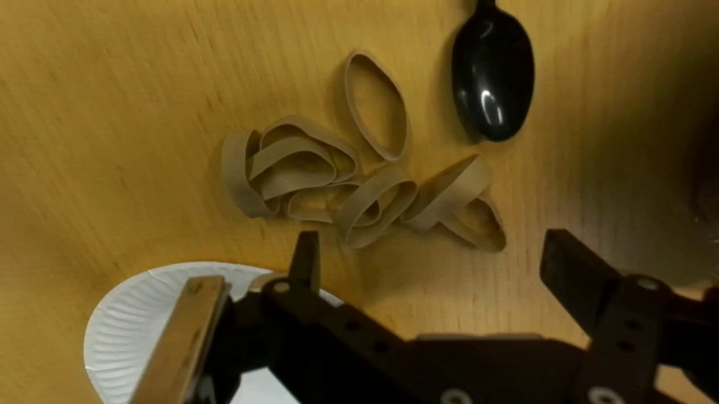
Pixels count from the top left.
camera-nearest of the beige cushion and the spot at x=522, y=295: beige cushion not visible
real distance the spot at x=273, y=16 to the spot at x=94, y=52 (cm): 9.1
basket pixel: no basket in view
